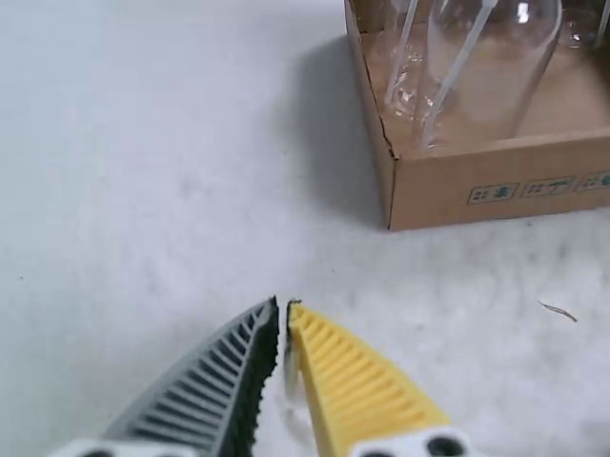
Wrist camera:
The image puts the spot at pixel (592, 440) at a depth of 15 cm.
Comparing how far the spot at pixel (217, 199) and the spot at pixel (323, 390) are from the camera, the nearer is the spot at pixel (323, 390).
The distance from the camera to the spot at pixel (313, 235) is 20 cm.
